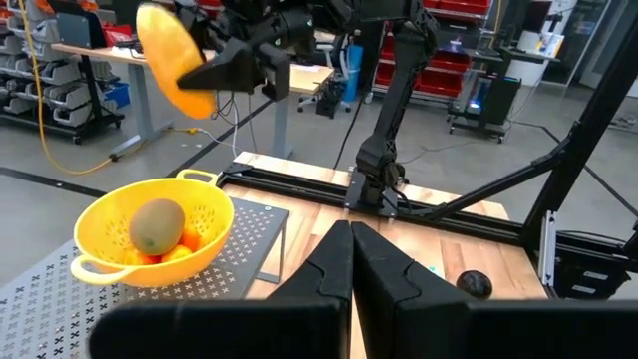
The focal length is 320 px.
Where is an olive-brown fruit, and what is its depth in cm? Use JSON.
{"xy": [158, 220], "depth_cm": 31.6}
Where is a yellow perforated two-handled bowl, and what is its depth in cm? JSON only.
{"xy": [101, 232], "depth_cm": 33.9}
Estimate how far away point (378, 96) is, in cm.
457.7
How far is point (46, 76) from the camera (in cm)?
233.4
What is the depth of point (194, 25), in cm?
36.2
